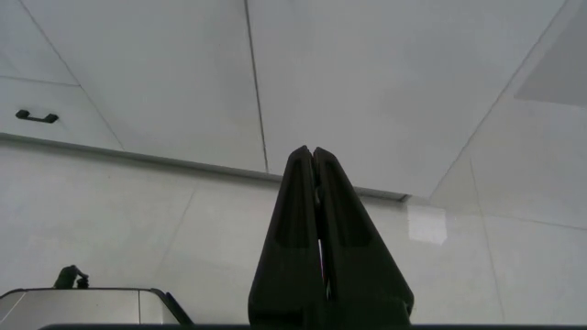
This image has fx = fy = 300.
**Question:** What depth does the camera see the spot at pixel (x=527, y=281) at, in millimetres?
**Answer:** 674 millimeters

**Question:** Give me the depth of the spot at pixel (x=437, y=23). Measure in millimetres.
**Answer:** 383 millimeters

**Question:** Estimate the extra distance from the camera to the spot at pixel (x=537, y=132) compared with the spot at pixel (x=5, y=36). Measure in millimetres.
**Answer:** 401 millimeters

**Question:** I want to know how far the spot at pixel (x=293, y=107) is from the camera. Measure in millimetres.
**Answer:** 554 millimeters

